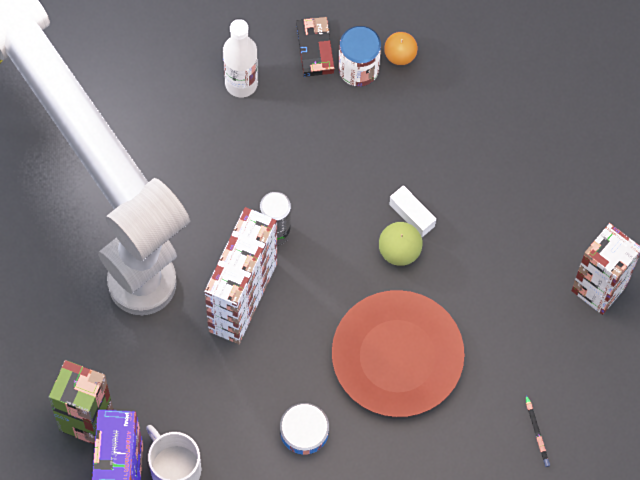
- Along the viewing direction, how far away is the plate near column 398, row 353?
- about 4.08 m
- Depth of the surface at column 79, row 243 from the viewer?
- about 4.15 m
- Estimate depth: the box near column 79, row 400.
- about 3.83 m
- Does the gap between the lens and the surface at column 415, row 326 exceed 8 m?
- no
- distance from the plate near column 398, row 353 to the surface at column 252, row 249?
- about 0.35 m
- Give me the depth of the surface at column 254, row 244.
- about 3.93 m
